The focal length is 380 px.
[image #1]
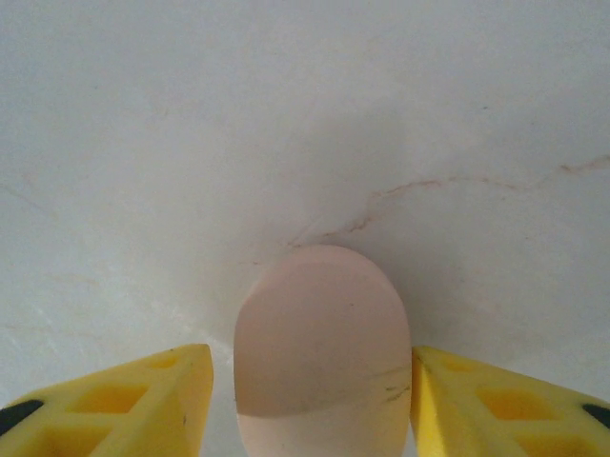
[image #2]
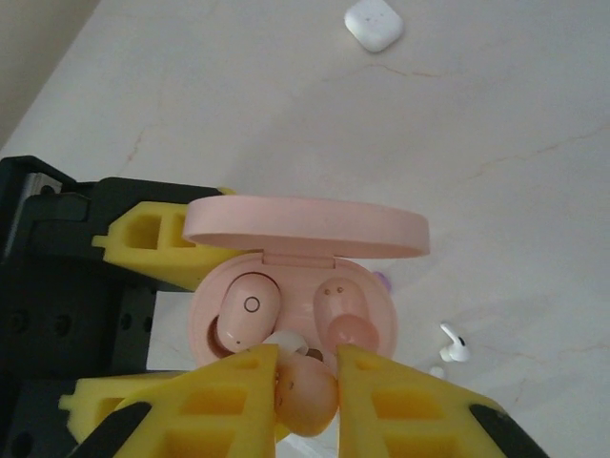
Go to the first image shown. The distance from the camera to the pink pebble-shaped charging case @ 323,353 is 8 centimeters.
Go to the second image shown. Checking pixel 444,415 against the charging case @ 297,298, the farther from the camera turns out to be the charging case @ 297,298.
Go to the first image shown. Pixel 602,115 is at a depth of 9 centimeters.
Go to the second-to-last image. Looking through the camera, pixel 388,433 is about 9 centimeters away.
